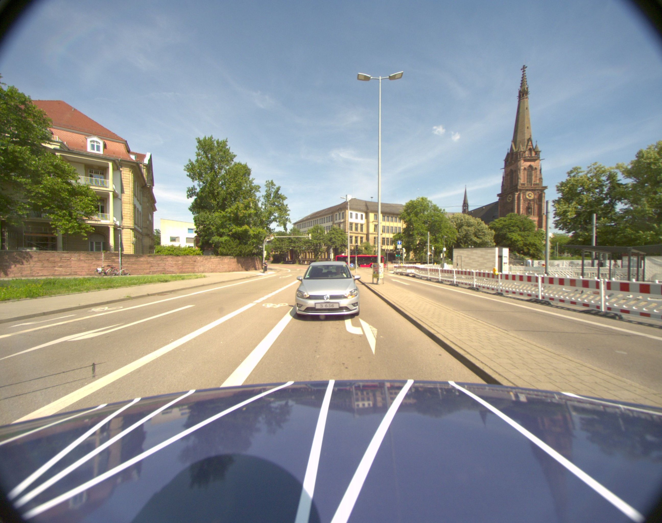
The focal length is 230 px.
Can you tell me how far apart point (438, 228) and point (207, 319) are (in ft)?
239

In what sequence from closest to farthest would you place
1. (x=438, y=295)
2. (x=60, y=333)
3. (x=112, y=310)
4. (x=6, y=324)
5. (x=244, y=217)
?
(x=60, y=333) < (x=6, y=324) < (x=112, y=310) < (x=438, y=295) < (x=244, y=217)

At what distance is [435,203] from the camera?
2695 inches

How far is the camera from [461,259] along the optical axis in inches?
875

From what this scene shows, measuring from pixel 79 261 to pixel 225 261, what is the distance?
1387 cm

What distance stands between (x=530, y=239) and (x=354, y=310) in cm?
9603

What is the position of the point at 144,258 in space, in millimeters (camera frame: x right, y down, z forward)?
(-19775, -543, 24506)

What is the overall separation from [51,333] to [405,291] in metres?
12.7

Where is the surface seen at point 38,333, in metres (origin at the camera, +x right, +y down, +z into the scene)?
(-7.49, 1.76, 5.93)

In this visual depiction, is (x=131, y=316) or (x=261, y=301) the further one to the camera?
(x=261, y=301)

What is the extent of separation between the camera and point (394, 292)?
36.6 feet

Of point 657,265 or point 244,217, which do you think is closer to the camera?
point 657,265

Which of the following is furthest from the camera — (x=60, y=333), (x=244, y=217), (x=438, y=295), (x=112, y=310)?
(x=244, y=217)

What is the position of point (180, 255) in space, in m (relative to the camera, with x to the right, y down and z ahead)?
(-17.72, -1.04, 27.09)

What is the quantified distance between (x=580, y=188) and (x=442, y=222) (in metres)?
26.7

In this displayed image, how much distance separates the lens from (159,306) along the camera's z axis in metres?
9.40

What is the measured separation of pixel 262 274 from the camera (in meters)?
31.4

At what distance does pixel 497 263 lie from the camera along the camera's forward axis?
19.9 metres

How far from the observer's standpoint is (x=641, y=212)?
35378 millimetres

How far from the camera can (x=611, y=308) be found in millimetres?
8524

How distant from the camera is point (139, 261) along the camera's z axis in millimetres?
24204

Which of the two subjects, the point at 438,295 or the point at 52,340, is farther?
the point at 438,295

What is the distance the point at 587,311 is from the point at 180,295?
1716 centimetres
